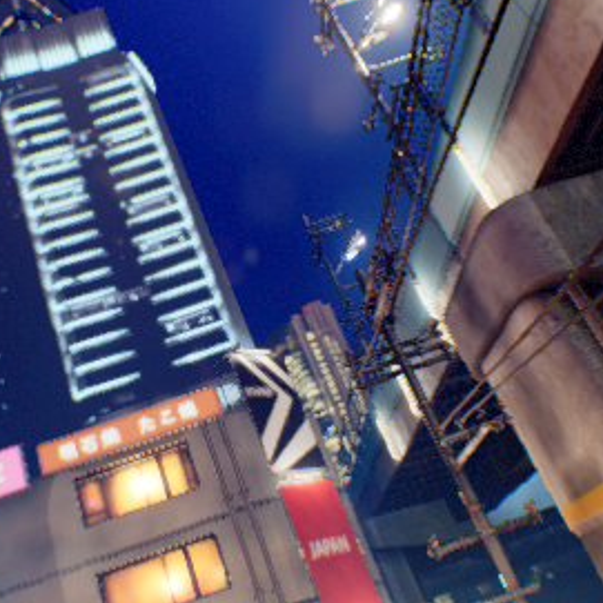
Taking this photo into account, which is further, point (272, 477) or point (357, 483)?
point (357, 483)

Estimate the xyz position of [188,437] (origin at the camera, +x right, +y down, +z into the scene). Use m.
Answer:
(-3.65, 4.28, 22.00)

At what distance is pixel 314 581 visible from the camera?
20539 mm

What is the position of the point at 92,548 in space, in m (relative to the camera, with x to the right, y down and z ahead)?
(-6.28, 7.36, 20.38)

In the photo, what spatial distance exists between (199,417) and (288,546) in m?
4.73

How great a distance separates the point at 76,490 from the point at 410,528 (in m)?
18.5

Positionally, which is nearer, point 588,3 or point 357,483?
point 588,3

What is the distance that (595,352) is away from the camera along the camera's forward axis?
10.8 metres

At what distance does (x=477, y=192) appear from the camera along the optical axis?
13.4 metres

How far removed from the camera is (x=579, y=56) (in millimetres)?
9546

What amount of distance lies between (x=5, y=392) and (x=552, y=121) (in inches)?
1964

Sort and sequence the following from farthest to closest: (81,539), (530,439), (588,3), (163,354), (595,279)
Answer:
(163,354) > (81,539) > (530,439) > (595,279) > (588,3)

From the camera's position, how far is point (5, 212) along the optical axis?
195ft

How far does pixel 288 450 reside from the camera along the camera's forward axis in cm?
2301

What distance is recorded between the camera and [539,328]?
1131cm

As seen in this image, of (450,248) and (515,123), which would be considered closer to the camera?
(515,123)

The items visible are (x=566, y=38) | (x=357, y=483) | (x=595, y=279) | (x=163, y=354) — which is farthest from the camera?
(x=163, y=354)

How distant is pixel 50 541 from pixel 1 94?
57058 millimetres

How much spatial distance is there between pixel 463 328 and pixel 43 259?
165 feet

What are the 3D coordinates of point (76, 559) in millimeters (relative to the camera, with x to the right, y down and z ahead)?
(-6710, 7655, 20217)

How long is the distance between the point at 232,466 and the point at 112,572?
482 cm

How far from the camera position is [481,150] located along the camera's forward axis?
12.7 m

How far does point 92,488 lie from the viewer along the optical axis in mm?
21763
